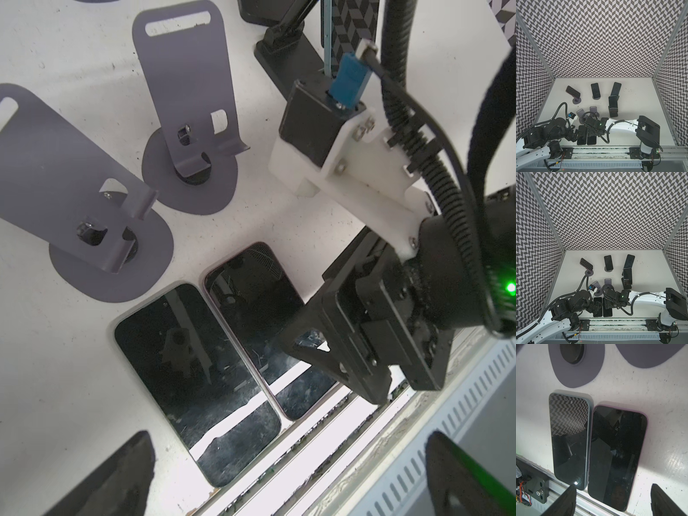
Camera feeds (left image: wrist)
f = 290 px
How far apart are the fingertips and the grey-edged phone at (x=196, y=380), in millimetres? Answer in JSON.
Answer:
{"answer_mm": 161}
